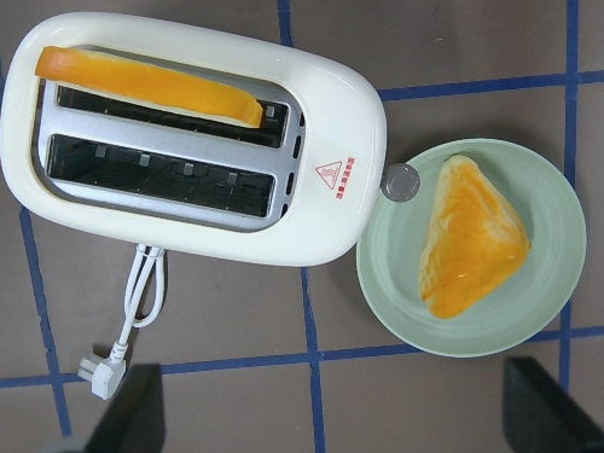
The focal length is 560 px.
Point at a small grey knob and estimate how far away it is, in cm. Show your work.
Pixel: (399, 178)
Opposite edges: (400, 163), (400, 201)
Size in the image = 201 - 163 = 38 px
Real size ≈ 2.4 cm
Distance = focal length * real size / size in the image = 560 * 2.4 / 38 = 35.4 cm
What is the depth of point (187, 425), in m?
0.55
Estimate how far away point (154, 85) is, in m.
0.24
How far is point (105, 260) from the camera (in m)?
0.51
